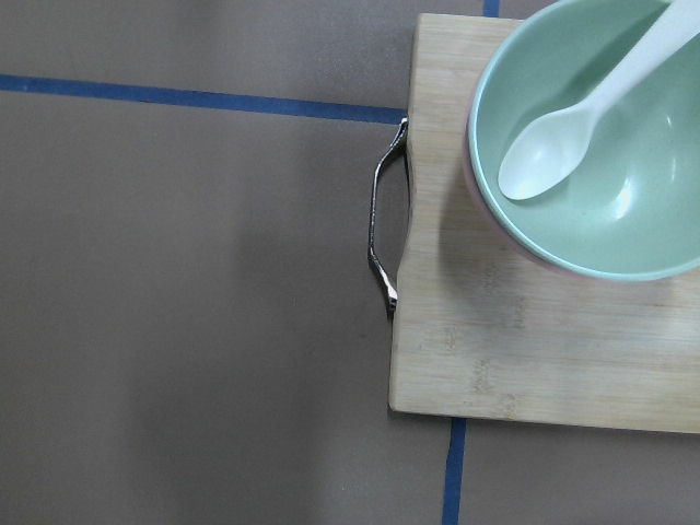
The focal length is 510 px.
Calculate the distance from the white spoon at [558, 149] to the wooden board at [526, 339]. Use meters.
0.109 meters or so.
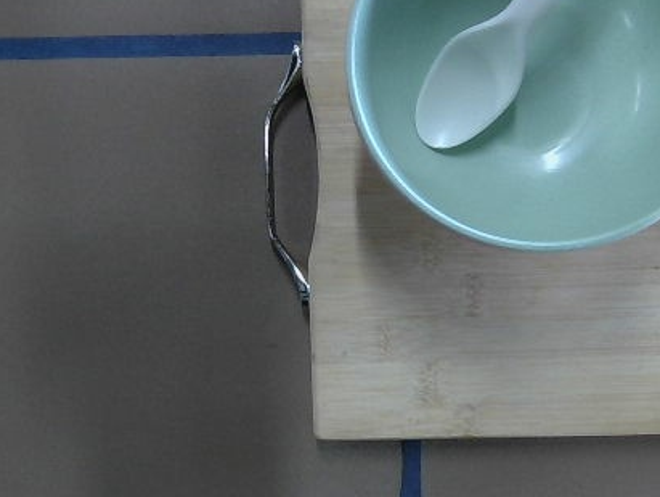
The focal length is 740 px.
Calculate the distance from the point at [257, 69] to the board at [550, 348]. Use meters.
0.181 meters or so.
